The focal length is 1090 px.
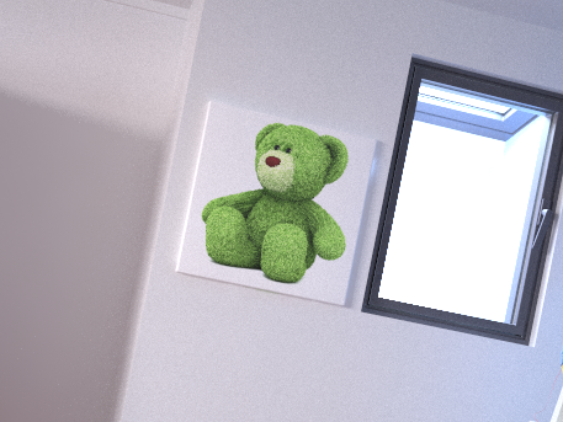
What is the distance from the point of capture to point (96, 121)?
3104 mm

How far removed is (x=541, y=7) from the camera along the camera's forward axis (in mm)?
2940

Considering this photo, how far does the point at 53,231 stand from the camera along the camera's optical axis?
306cm

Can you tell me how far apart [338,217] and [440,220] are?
317 mm

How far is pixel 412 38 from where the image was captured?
2941mm

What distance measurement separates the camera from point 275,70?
9.35 ft

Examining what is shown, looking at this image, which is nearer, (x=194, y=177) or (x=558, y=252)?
(x=194, y=177)

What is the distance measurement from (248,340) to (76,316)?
1.84 ft

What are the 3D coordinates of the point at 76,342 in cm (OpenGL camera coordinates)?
(-58, -37, -305)

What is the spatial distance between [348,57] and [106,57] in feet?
2.31

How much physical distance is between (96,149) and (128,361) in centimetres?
64

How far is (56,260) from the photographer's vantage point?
3.05 meters

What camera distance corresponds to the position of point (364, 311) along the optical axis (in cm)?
290

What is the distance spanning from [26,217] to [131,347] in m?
0.51

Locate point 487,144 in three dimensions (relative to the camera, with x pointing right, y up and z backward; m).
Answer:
(0.56, 0.18, -3.04)

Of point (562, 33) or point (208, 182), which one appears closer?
point (208, 182)

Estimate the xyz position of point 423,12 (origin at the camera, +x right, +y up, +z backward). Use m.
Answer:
(0.37, 0.51, -2.95)

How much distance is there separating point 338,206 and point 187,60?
1.82 feet

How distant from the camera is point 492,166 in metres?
3.03

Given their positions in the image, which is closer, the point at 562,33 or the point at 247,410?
the point at 247,410

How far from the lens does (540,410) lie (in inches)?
116
